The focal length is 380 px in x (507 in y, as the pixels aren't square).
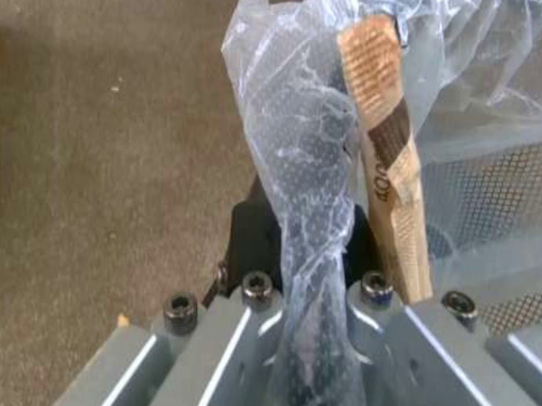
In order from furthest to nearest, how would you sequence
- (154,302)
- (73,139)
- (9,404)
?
(73,139), (154,302), (9,404)

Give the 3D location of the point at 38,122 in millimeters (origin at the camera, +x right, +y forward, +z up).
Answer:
(-321, 513, 83)

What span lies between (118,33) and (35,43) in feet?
0.44

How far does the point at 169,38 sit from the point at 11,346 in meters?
0.49

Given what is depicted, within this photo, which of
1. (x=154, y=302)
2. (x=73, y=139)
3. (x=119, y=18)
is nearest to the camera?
(x=154, y=302)

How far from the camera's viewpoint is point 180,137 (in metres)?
0.59

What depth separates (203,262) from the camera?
49.8 cm

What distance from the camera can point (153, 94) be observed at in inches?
24.44

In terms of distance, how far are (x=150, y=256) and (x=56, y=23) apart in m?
0.38

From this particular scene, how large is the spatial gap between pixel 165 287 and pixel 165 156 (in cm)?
16.8

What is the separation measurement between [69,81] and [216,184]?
0.838ft

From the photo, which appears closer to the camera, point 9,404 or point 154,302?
point 9,404

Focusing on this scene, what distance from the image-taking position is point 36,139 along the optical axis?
0.50 metres

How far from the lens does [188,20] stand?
76.4 cm

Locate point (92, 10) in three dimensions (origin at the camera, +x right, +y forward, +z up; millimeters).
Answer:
(-323, 672, 260)

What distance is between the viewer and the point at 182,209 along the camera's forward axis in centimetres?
52.9

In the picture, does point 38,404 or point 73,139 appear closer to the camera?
point 38,404

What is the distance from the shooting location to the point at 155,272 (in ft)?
1.53

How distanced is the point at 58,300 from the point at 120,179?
153 millimetres

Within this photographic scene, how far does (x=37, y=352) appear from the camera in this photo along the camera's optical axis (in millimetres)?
375

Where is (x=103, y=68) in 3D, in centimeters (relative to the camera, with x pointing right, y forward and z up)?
(-27.3, 61.1, 16.5)

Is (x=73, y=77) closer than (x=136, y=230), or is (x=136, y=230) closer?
(x=136, y=230)

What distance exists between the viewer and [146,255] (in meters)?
0.47
